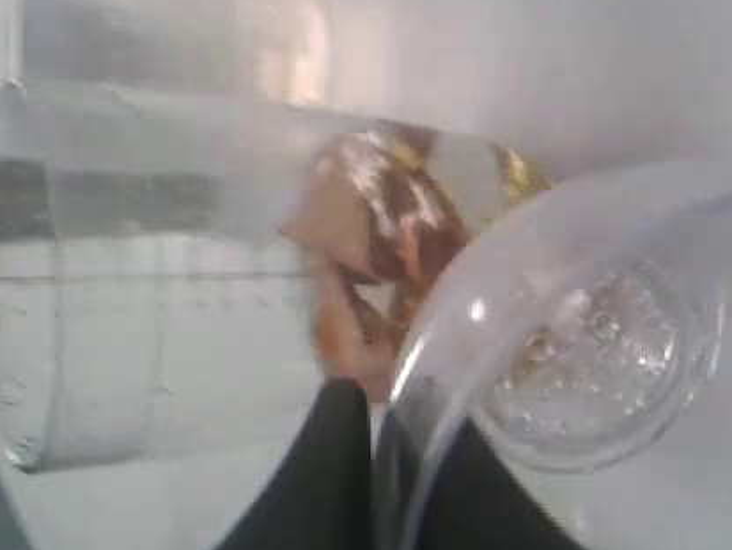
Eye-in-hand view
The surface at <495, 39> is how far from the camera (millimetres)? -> 281 mm
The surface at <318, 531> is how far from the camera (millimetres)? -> 82 mm
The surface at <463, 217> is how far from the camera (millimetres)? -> 223 mm
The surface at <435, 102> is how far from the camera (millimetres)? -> 308 mm
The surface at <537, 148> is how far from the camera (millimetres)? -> 266 mm
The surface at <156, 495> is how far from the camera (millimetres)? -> 562 mm
